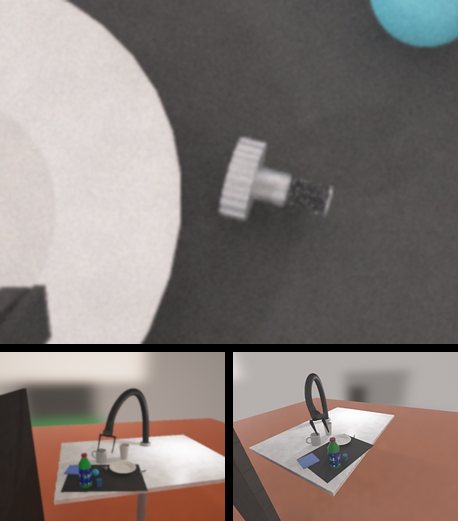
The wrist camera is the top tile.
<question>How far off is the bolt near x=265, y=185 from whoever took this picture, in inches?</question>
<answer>Looks like 7.9 inches.</answer>
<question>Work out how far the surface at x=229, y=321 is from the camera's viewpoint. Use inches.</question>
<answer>8.0 inches, roughly.</answer>
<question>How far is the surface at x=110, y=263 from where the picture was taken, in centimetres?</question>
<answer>Estimated at 19.7 centimetres.</answer>
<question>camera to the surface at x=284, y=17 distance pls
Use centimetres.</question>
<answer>It's about 24.4 centimetres away.</answer>
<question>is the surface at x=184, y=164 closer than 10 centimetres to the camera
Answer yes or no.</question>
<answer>no</answer>
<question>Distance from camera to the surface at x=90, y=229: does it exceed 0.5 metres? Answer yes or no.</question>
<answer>no</answer>
